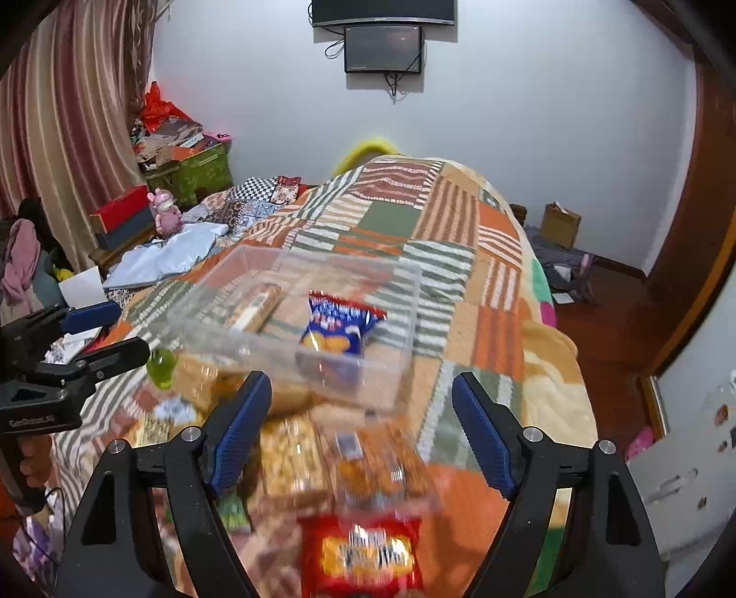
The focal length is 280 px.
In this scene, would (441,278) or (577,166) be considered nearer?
(441,278)

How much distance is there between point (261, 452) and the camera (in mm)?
190

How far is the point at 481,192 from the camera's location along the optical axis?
685mm

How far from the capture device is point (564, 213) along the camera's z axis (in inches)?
42.57

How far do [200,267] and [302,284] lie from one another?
270 mm

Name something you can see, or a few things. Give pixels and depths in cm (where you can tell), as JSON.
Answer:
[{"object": "tan biscuit bar", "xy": [257, 305], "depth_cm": 34.4}, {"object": "clear plastic bin", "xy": [405, 304]}, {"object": "blue snack packet", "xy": [340, 324], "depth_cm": 29.4}, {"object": "red pack", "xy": [364, 551]}, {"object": "green jelly cup", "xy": [161, 365], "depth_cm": 26.5}]

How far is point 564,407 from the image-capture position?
25.2 cm

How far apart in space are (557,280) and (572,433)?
1.313m

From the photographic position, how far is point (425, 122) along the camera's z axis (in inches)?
49.62

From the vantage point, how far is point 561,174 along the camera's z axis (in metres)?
1.200

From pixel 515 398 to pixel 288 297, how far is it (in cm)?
32.2

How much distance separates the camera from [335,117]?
1347 mm

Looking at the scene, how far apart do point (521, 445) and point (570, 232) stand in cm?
150.6

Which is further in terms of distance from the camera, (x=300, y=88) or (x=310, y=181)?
(x=310, y=181)

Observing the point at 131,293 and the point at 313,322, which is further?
the point at 131,293

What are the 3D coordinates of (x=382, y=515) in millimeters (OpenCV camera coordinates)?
(16, 152, 164)

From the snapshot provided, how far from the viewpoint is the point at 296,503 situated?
0.539ft

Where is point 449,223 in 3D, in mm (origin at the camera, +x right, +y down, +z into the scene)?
(178, -161, 529)
